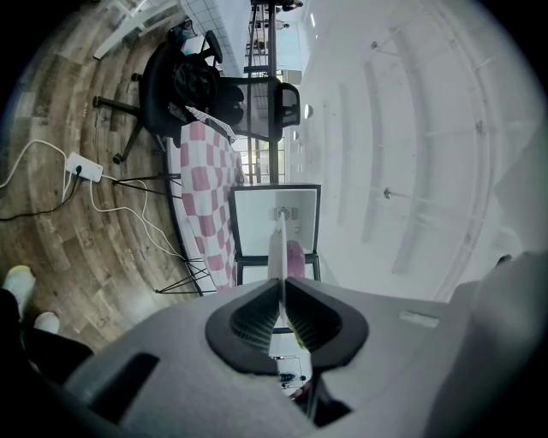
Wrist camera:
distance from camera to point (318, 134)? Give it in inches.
168.5 inches, roughly.
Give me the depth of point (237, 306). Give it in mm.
Looks like 63 millimetres.
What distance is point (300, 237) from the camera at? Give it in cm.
Its depth is about 95.5 centimetres.
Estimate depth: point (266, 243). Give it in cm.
90.3 centimetres from the camera.
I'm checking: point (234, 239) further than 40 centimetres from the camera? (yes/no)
yes
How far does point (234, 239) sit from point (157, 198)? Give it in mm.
They're about 911 millimetres apart.
